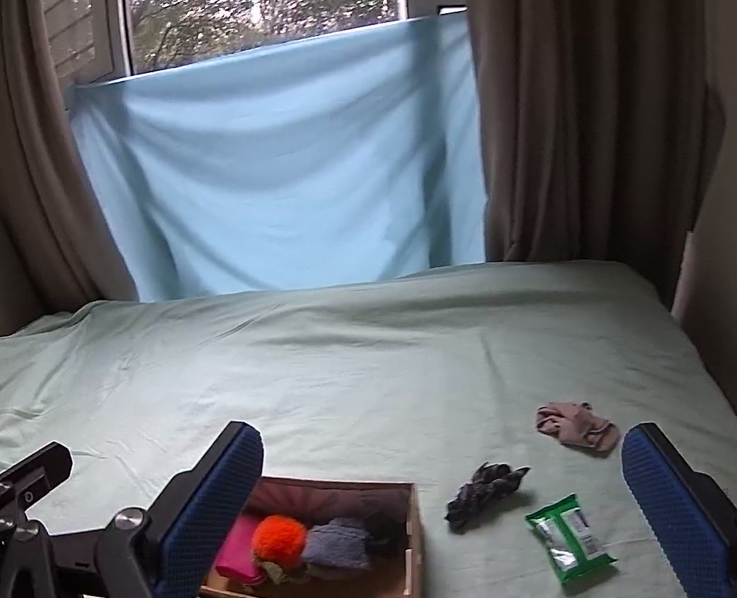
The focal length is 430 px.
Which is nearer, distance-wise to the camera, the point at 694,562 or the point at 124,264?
the point at 694,562

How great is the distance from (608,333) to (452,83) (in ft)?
2.299

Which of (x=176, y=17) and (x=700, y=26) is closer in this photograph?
(x=700, y=26)

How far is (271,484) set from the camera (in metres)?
0.508

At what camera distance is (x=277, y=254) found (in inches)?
49.30

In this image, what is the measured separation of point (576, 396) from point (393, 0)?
1.010 metres

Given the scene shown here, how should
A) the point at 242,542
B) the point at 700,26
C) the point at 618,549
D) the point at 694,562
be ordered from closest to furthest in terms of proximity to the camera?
the point at 694,562
the point at 618,549
the point at 242,542
the point at 700,26

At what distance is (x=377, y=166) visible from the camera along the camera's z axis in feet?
3.581

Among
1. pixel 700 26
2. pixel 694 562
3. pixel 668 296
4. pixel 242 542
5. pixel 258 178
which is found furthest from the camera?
pixel 258 178

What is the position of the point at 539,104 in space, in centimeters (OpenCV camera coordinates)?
(33.0, -39.7, 75.1)

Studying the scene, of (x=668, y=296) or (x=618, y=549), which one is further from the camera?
(x=668, y=296)

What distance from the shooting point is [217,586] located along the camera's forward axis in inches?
17.99

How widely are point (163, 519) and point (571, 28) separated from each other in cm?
98.0

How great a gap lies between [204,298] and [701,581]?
1.172m

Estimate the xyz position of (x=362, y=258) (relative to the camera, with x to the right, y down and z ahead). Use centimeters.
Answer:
(-1.8, -11.7, 124.6)

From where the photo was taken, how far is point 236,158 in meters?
1.100

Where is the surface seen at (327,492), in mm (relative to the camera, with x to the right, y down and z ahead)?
(-57, 237, 491)

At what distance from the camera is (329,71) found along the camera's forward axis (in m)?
0.970

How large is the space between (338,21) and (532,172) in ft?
2.085

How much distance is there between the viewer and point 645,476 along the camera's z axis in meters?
0.084

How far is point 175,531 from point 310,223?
1.151 meters

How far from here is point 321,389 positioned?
759 millimetres

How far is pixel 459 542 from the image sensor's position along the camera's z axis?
47.5 cm
